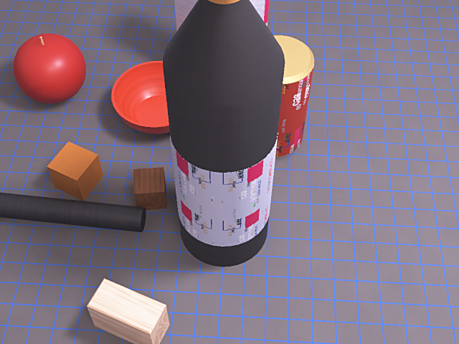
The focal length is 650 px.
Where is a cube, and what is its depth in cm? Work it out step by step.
Location: (75, 170)
Edges: (56, 155), (94, 185)
Span in pixels = √((94 − 56)² + (185 − 155)²) = 48 px
Actual span ≈ 5.0 cm
Distance = focal length × actual span / span in pixels = 650 × 5.0 / 48 = 67.7 cm
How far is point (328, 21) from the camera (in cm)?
83.9
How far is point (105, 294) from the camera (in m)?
0.56
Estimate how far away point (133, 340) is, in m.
0.58
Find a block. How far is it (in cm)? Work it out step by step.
Location: (128, 314)
Edges: (91, 299), (165, 331)
Span in pixels = √((165 − 91)² + (331 − 299)²) = 81 px
Actual span ≈ 7.2 cm
Distance = focal length × actual span / span in pixels = 650 × 7.2 / 81 = 57.8 cm
